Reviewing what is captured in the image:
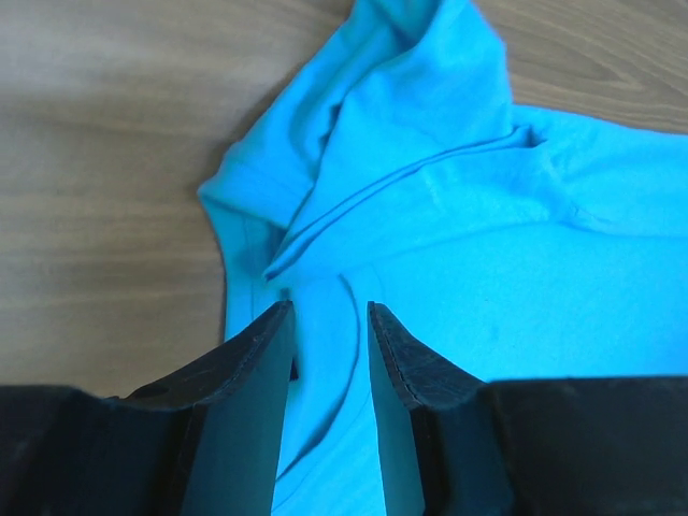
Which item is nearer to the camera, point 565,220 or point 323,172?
point 323,172

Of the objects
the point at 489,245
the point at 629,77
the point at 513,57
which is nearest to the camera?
the point at 513,57

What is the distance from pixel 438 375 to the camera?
3.19 inches

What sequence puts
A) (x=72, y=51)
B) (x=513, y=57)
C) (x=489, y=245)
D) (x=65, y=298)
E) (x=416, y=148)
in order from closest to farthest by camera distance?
1. (x=72, y=51)
2. (x=65, y=298)
3. (x=416, y=148)
4. (x=513, y=57)
5. (x=489, y=245)

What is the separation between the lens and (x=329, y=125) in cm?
17.0

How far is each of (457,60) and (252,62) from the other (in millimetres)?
80

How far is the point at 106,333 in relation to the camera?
0.170 meters

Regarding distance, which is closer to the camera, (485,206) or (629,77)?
(485,206)

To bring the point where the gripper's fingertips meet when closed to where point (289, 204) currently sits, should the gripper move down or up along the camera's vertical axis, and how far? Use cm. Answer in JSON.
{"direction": "up", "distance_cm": 4.1}

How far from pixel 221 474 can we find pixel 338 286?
0.149m

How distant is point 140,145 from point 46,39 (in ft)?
0.134

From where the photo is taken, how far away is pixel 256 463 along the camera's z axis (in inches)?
3.45

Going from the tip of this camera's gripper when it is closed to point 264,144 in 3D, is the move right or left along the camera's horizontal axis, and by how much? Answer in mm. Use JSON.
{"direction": "left", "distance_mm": 26}

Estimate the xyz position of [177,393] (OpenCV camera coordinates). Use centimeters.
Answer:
(-2.8, 2.2, 7.0)

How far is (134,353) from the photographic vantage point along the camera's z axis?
0.178 metres

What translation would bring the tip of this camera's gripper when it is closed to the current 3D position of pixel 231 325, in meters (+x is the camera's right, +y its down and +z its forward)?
(-0.047, 0.012, 0.043)

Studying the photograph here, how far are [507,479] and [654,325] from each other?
46.2 centimetres

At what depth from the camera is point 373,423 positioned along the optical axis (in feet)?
0.833

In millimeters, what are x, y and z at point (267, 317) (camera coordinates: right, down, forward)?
(-24, 16, 124)

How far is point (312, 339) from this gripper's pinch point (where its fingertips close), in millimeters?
65

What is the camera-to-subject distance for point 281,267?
178 mm

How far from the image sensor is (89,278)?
0.161 meters

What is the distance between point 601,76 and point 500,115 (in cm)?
11.9

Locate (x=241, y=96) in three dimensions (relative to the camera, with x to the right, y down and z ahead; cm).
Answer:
(-4.3, -6.8, 16.8)

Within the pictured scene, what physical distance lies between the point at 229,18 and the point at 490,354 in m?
0.249

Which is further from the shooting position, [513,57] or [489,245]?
[489,245]

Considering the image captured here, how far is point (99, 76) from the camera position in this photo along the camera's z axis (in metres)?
0.145
